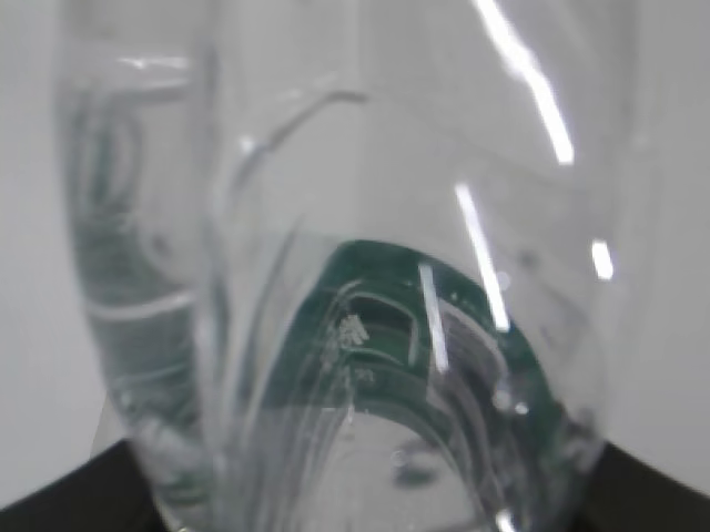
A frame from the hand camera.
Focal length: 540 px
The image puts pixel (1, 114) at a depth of 0.337 meters.
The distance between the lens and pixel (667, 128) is 0.343 meters.
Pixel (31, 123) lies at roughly 0.364 meters from the camera.
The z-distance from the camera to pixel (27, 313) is 0.380 meters.
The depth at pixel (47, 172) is 0.385 meters.
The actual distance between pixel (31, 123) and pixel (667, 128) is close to 0.410 meters.
